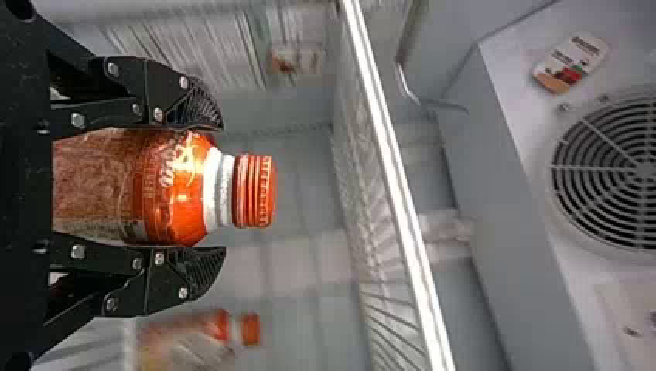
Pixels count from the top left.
Say the depth of the surface at column 109, row 289.
4 inches
Say the depth of the surface at column 438, row 180.
24 inches
Say the depth of the surface at column 580, row 27.
16 inches
Say the depth of the surface at column 322, row 124.
24 inches
Say the depth of the surface at column 191, row 129.
6 inches
